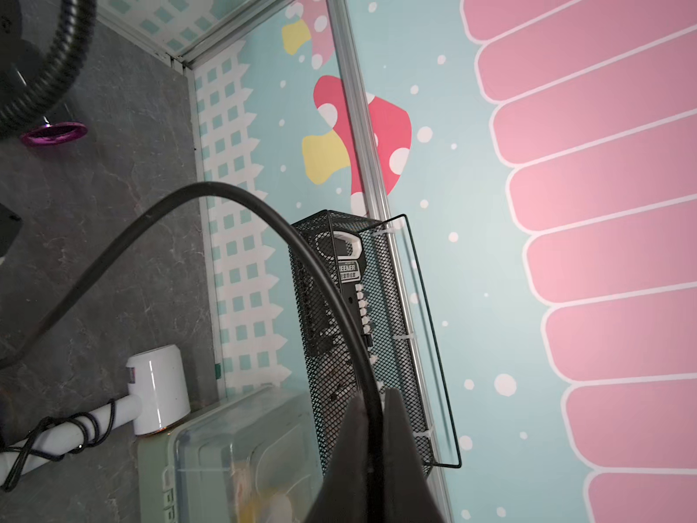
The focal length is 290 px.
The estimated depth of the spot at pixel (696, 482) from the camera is thirty-four centimetres.
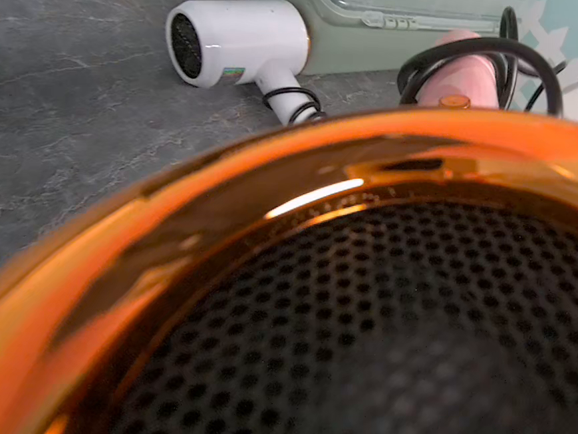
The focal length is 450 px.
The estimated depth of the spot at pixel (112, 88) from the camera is forty-three centimetres.
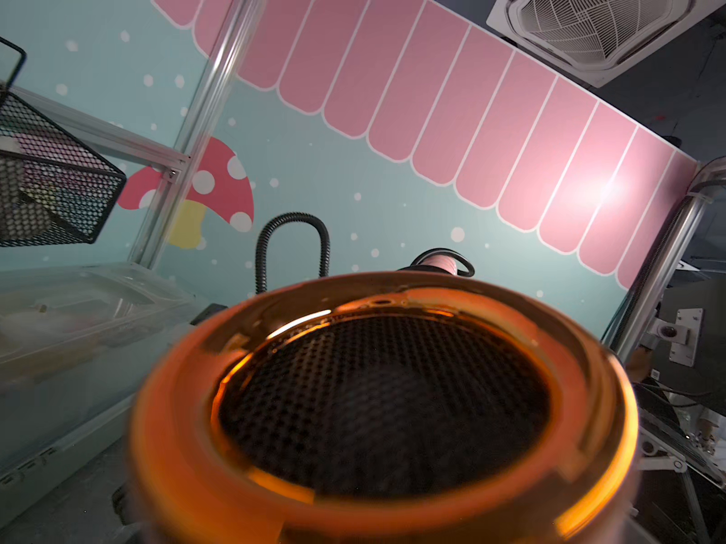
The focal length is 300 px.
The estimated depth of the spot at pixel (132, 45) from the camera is forty-eight centimetres.
